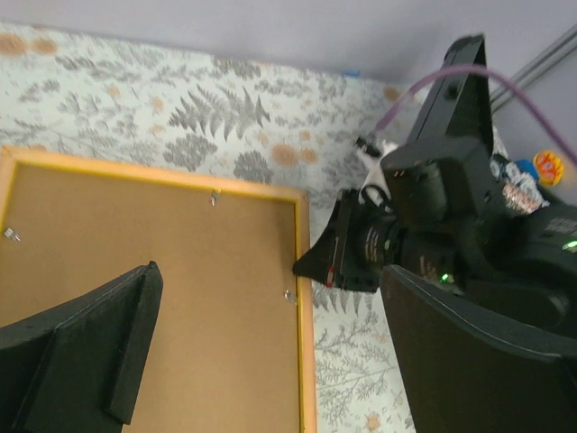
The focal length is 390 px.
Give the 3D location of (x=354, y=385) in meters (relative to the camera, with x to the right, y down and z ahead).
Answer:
(0.080, 0.206, 0.470)

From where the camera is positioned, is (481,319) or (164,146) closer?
(481,319)

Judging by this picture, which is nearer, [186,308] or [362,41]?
[186,308]

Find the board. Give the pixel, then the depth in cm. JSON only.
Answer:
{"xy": [162, 244], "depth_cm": 42.0}

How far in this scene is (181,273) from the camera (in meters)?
0.413

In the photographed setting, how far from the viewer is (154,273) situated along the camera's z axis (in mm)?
142

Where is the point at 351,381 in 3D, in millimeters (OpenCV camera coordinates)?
(76, 200, 470)

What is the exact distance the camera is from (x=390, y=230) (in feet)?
1.113

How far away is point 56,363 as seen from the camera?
77mm

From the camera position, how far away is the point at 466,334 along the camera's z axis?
85 mm

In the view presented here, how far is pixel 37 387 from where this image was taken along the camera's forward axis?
0.232 ft

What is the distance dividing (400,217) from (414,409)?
0.192m

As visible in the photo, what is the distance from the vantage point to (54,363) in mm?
76

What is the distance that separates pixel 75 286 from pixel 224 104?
13.04 inches

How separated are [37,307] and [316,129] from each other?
45.1cm

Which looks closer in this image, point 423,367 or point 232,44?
point 423,367

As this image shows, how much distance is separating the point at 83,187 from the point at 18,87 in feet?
0.555

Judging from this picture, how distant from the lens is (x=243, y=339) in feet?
1.352
